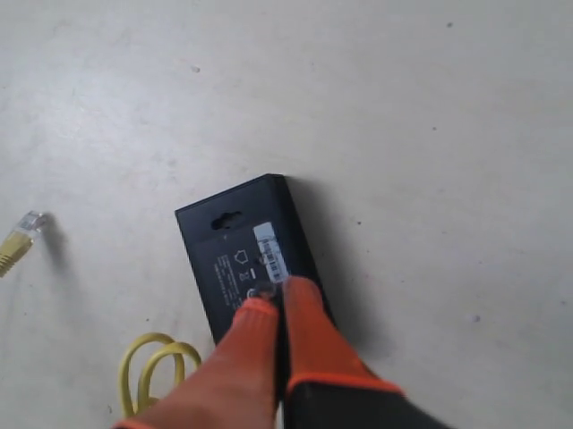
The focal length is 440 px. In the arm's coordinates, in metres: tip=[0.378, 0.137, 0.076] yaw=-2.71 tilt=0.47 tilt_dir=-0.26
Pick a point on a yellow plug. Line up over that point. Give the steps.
Yellow plug: at (16, 245)
Where the gripper would land: (354, 253)
Error right in the image ≈ -0.187 m
Error up in the image ≈ -0.006 m
Image right, in the arm's axes = (cos(yaw), sin(yaw)) = (cos(-2.71), sin(-2.71)) = (-0.908, -0.418)
Image up, in the arm's axes = (-sin(yaw), cos(yaw)) = (0.418, -0.908)
Move = error right × image right + error up × image up = -0.187 × (-0.908, -0.418) + (-0.006) × (0.418, -0.908) = (0.167, 0.084) m
Goal = tip + move = (0.378, 0.137) + (0.167, 0.084) = (0.545, 0.221) m
Length of the move = √(0.167² + 0.084²) = 0.187 m
Lined up before moving (within 0.02 m)? 0.187 ≥ 0.02, so no
